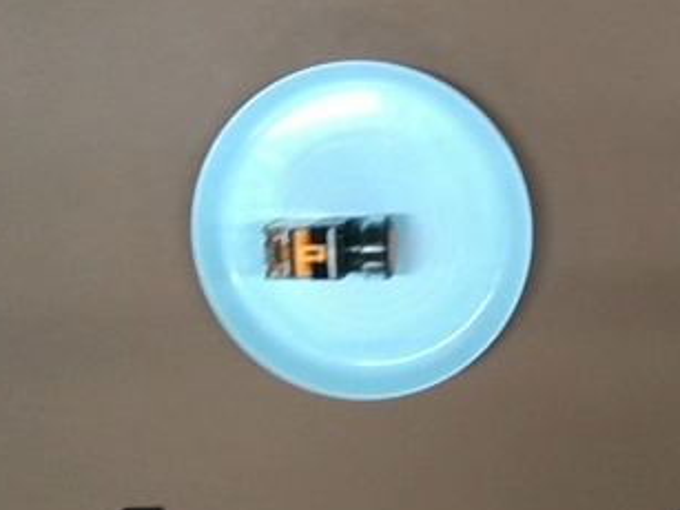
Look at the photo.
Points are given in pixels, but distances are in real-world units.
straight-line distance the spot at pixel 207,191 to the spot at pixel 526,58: 0.19 m
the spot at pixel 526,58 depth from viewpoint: 0.45 m
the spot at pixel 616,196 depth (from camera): 0.46 m
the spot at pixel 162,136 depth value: 0.50 m
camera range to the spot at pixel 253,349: 0.50 m
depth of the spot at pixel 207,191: 0.49 m
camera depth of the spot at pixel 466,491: 0.51 m
